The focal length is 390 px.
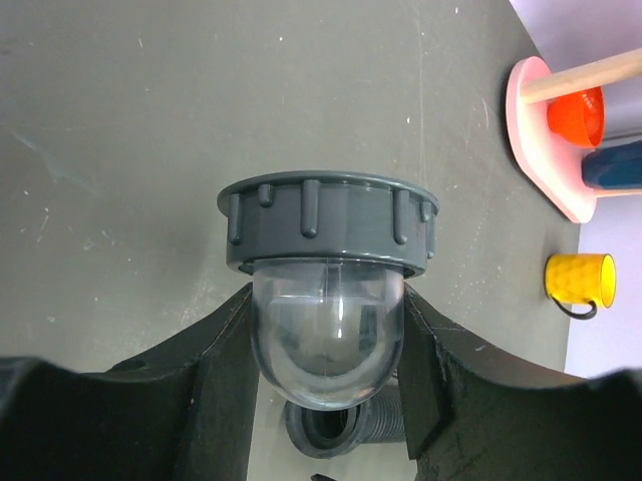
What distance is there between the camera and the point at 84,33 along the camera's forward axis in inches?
8.71

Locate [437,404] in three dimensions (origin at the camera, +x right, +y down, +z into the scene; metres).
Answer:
(0.026, 0.037, 0.089)

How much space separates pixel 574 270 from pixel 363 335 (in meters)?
0.666

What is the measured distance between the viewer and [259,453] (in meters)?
0.298

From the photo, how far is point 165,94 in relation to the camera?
0.251m

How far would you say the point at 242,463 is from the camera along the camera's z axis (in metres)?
0.116

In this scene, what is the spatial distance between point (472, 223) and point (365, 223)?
44.7cm

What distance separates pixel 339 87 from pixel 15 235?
26.8cm

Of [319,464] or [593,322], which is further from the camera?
[593,322]

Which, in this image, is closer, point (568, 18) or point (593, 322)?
point (568, 18)

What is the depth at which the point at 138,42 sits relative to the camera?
240mm

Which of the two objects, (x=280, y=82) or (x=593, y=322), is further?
(x=593, y=322)

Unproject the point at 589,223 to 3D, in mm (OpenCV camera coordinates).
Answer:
(570, -37, 840)

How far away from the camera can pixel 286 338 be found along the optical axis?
0.111 m

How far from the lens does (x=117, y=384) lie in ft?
0.163

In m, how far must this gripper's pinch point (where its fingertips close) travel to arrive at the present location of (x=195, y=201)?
0.153

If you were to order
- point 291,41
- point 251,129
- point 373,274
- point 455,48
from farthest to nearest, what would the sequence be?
point 455,48 → point 291,41 → point 251,129 → point 373,274

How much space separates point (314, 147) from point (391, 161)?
103 mm

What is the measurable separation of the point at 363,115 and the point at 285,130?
0.316ft

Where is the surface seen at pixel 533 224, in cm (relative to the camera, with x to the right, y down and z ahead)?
(34.2, -2.7, 64.4)

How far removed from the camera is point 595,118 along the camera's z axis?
60.7cm

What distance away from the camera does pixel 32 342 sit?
0.676ft

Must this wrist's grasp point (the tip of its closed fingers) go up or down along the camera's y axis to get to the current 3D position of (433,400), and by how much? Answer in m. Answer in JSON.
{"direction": "down", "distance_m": 0.019}

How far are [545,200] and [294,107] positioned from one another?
0.542m

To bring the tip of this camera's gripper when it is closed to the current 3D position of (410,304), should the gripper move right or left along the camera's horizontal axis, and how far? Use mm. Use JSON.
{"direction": "right", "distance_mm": 25}

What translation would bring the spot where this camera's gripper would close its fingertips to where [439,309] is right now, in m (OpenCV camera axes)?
(0.133, 0.061, 0.311)

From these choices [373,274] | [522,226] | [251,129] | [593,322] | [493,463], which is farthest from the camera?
[593,322]
